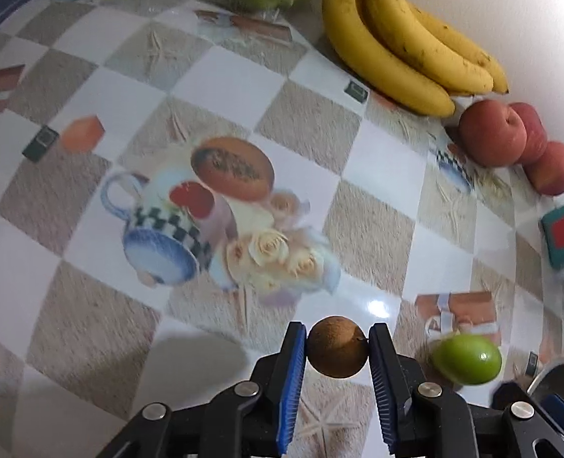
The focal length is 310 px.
Prompt: Could you check which is nearer to the camera, the surface at (229,376) or the surface at (288,344)? Reply in plain English.
Response: Weighing the surface at (229,376) against the surface at (288,344) for camera distance, the nearer is the surface at (288,344).

Prompt: Does the surface at (506,266) or the rough brown round fruit at pixel (338,347) sit farther from the camera? Reply in plain English.
Response: Between the surface at (506,266) and the rough brown round fruit at pixel (338,347), the more distant from the lens is the surface at (506,266).

Prompt: depth of the surface at (188,281)
A rough figure will do. Reply in plain English.
Response: Relative to the camera, the surface at (188,281) sits at a depth of 6 inches.

Prompt: Tell me the distance from the viewpoint to the surface at (397,324). A rough figure will do. Reply in plain English.
Response: The range from the camera to the surface at (397,324) is 7 inches.

Prompt: Taking 14 inches as the threshold, is the surface at (487,89) beyond it from the camera? Answer yes or no.
Response: No

Prompt: Find the distance between the surface at (455,196) and the camera. A rough figure will do. Reply in plain English.
Response: Looking through the camera, the surface at (455,196) is about 9 inches away.

Prompt: How far apart are the surface at (288,344) and the surface at (397,324) in real space, point to point? A rough figure will do. Reply in plain English.
Response: The segment joining the surface at (288,344) and the surface at (397,324) has a length of 4 inches.

